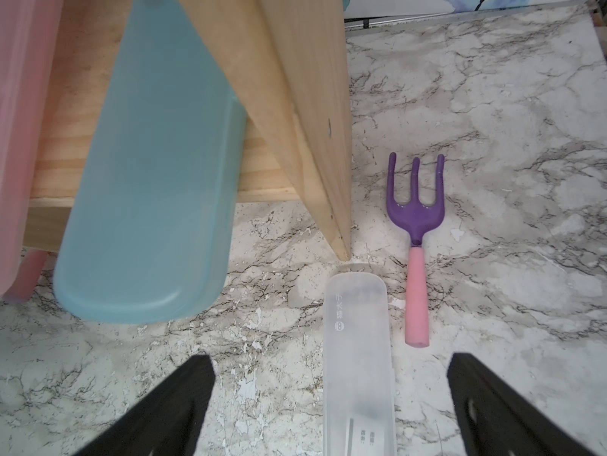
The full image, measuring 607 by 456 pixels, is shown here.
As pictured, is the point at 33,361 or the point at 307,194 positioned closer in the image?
the point at 307,194

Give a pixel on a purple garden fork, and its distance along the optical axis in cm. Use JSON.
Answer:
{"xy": [415, 205], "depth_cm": 31.3}

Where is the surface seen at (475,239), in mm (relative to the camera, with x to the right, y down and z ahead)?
(209, 13, 294)

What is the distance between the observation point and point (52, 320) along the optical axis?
0.40 metres

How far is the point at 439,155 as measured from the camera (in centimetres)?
31.7

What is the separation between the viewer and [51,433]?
1.158 feet

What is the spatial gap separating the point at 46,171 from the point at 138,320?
13.0 centimetres

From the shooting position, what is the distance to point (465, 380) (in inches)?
3.24

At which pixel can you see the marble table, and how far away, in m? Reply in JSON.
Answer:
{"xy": [509, 118], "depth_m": 0.321}

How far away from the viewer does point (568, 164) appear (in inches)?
11.42

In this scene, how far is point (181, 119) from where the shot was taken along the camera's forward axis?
0.13m

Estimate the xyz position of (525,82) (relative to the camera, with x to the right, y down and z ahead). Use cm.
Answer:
(30.8, -18.8, 32.9)

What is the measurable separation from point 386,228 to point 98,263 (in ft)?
0.93

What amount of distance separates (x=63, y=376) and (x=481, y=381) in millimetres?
499

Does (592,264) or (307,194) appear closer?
(307,194)

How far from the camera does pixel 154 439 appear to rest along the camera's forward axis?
7.3 centimetres

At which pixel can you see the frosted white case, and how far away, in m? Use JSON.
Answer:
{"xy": [357, 354], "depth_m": 0.274}

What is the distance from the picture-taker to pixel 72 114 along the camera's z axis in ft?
0.59

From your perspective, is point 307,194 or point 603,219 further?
point 603,219

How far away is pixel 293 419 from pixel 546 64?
1.787ft
